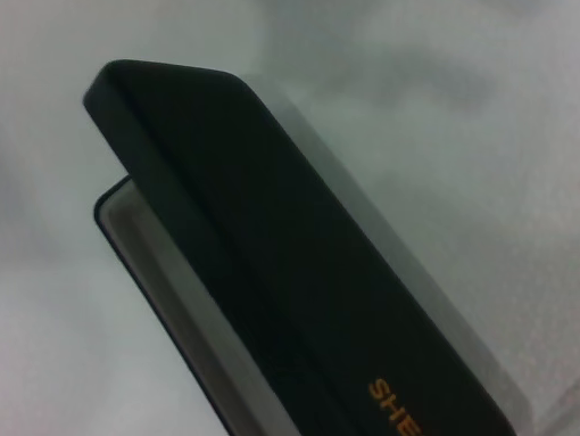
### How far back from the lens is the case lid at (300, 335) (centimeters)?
18.0 cm.

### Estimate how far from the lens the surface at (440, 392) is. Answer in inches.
7.8 in.

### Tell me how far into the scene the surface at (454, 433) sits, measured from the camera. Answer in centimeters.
19.0 cm.

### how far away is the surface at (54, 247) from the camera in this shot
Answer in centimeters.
29.1 cm.

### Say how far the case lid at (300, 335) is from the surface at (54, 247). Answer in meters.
0.152 m.

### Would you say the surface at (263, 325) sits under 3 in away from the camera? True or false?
False.

